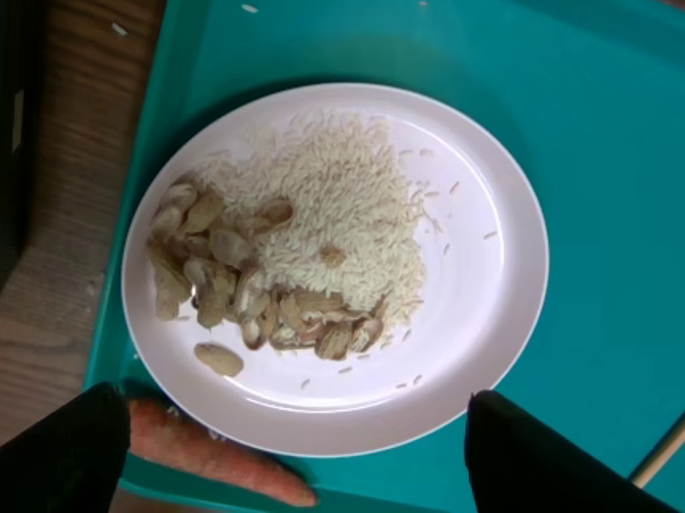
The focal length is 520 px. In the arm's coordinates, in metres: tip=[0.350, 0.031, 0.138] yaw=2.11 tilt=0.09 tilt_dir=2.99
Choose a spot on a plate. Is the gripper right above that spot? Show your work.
Plate: at (363, 410)
Going straight down, the gripper lands at: (278, 190)
Error right in the image ≈ 0.044 m
Error up in the image ≈ -0.124 m
Image right, in the arm's axes = (cos(yaw), sin(yaw)) = (cos(2.11), sin(2.11)) = (-0.513, 0.858)
Image up, in the arm's axes = (-sin(yaw), cos(yaw)) = (-0.858, -0.513)
Move = error right × image right + error up × image up = 0.044 × (-0.513, 0.858) + (-0.124) × (-0.858, -0.513) = (0.084, 0.101) m
New position = tip + move = (0.350, 0.031) + (0.084, 0.101) = (0.434, 0.132) m
Length of the move = √(0.084² + 0.101²) = 0.131 m
Lined up (within 0.02 m)? 0.131 ≥ 0.02, so no
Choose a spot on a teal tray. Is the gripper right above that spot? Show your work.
Teal tray: at (641, 108)
Going straight down, the gripper lands at: (278, 190)
Error right in the image ≈ 0.157 m
Error up in the image ≈ 0.033 m
Image right, in the arm's axes = (cos(yaw), sin(yaw)) = (cos(2.11), sin(2.11)) = (-0.513, 0.858)
Image up, in the arm's axes = (-sin(yaw), cos(yaw)) = (-0.858, -0.513)
Move = error right × image right + error up × image up = 0.157 × (-0.513, 0.858) + 0.033 × (-0.858, -0.513) = (-0.109, 0.118) m
New position = tip + move = (0.350, 0.031) + (-0.109, 0.118) = (0.241, 0.149) m
Length of the move = √((-0.109)² + 0.118²) = 0.161 m
Lined up (within 0.02 m)? 0.161 ≥ 0.02, so no
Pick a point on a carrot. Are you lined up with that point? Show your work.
Carrot: at (175, 443)
Going straight down, the gripper lands at: (278, 190)
Error right in the image ≈ -0.052 m
Error up in the image ≈ -0.131 m
Image right, in the arm's axes = (cos(yaw), sin(yaw)) = (cos(2.11), sin(2.11)) = (-0.513, 0.858)
Image up, in the arm's axes = (-sin(yaw), cos(yaw)) = (-0.858, -0.513)
Move = error right × image right + error up × image up = -0.052 × (-0.513, 0.858) + (-0.131) × (-0.858, -0.513) = (0.139, 0.023) m
New position = tip + move = (0.350, 0.031) + (0.139, 0.023) = (0.489, 0.054) m
Length of the move = √(0.139² + 0.023²) = 0.141 m
Lined up (within 0.02 m)? 0.141 ≥ 0.02, so no
